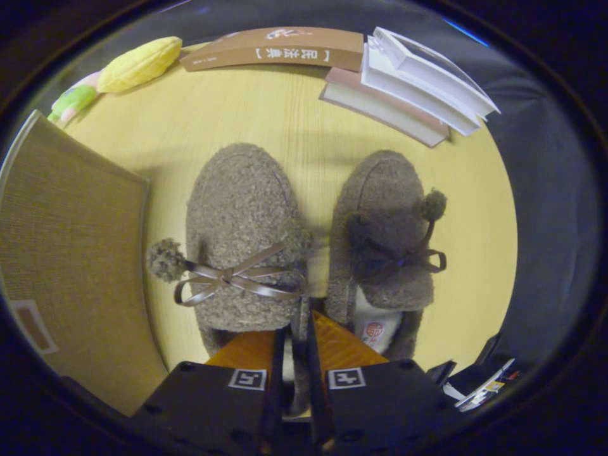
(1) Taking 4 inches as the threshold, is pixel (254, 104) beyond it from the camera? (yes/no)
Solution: yes
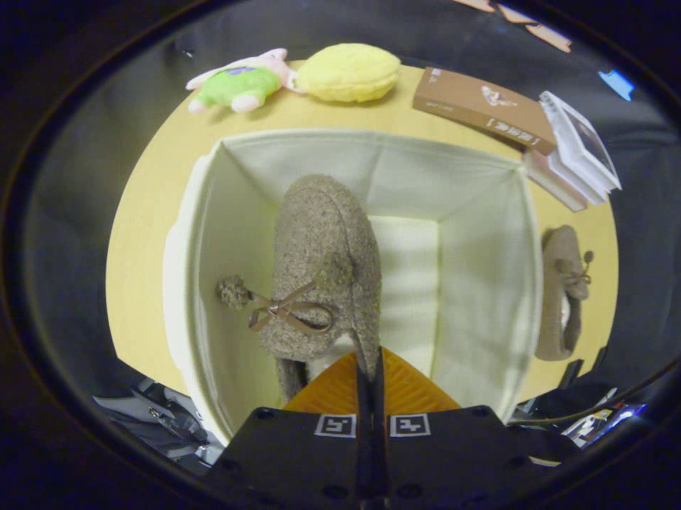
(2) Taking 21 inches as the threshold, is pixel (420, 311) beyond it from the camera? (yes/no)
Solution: no
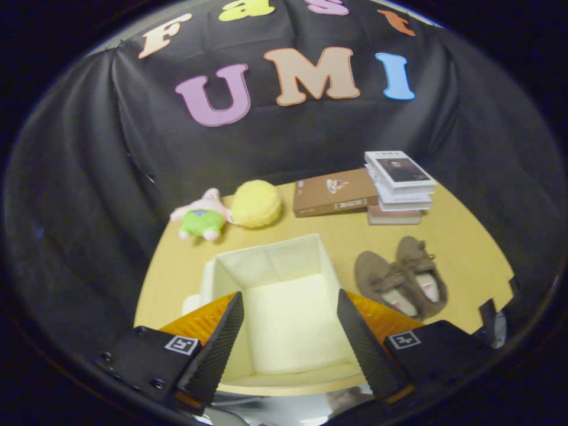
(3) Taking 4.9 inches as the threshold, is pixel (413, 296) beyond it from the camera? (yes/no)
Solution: yes
